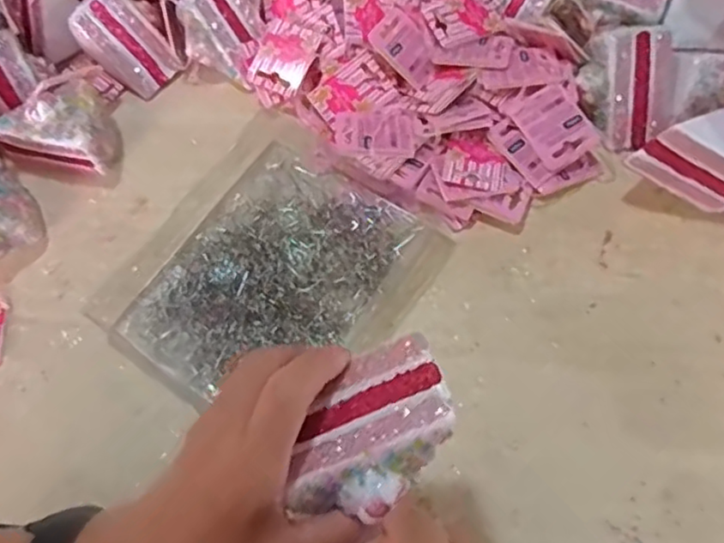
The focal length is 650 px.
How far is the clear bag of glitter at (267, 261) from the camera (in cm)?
48.6
